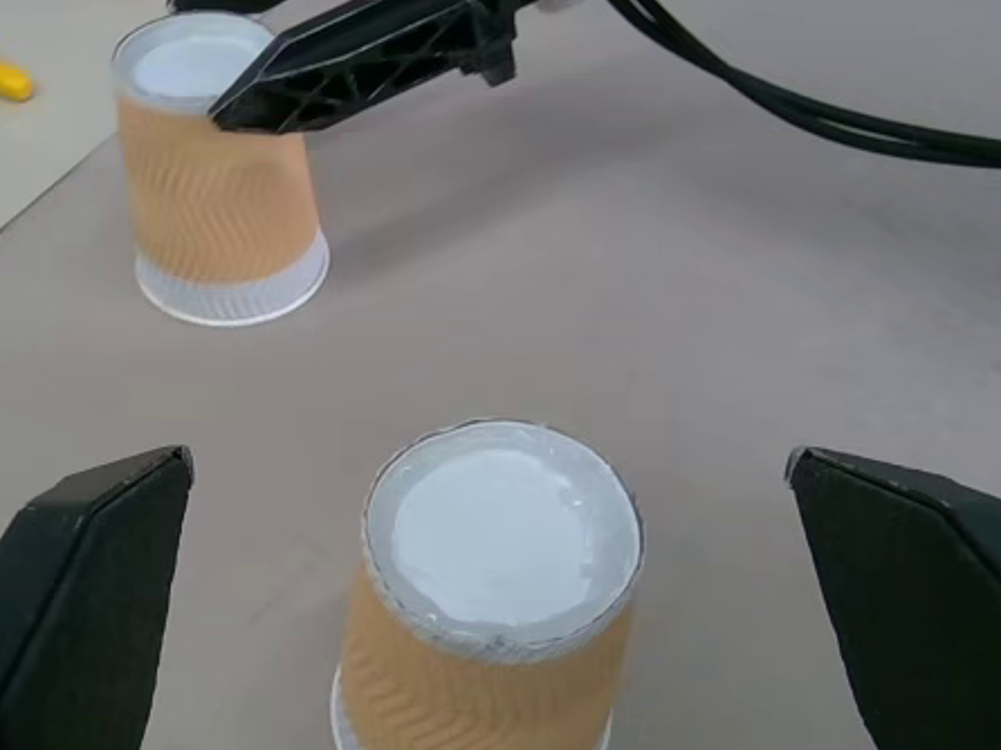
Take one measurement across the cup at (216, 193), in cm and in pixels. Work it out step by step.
True size ≈ 10.3 cm
Opposite edges: (176, 14), (246, 325)
Size in the image = √((246 − 176)² + (325 − 14)²) = 319 px
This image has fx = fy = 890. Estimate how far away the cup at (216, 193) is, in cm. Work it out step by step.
Distance = focal length × true size / size in the image = 890 × 10.3 / 319 = 28.7 cm
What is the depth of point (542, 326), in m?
0.313
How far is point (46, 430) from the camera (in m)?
0.283
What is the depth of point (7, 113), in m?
0.396
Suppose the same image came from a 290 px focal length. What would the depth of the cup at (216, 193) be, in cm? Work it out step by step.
Distance = focal length × true size / size in the image = 290 × 10.3 / 319 = 9.4 cm
